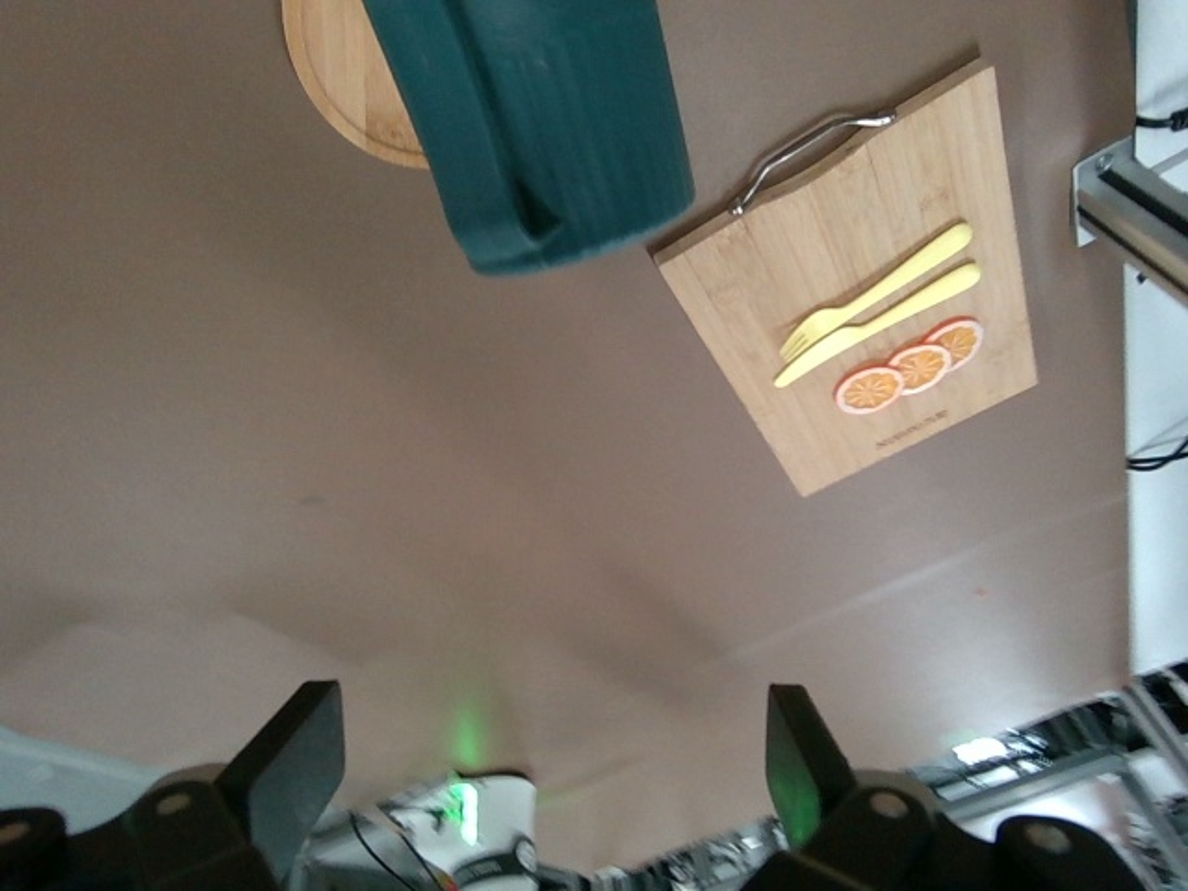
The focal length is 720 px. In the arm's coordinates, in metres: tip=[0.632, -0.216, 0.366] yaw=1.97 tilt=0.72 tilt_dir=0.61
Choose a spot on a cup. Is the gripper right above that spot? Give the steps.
Cup: at (541, 121)
Going straight down, the gripper lands at: (460, 120)
Error right in the picture ≈ 0.019 m
Error up in the picture ≈ 0.093 m
Picture right, in the arm's axes = (cos(yaw), sin(yaw)) = (cos(1.97), sin(1.97)) = (-0.389, 0.921)
Picture up, in the arm's axes = (-sin(yaw), cos(yaw)) = (-0.921, -0.389)
Move = error right × picture right + error up × picture up = 0.019 × (-0.389, 0.921) + 0.093 × (-0.921, -0.389) = (-0.093, -0.019) m
Target = tip + move = (0.632, -0.216) + (-0.093, -0.019) = (0.539, -0.235) m
Distance to move = √((-0.093)² + (-0.019)²) = 0.095 m
Lined up (within 0.02 m)? 0.095 ≥ 0.02, so no
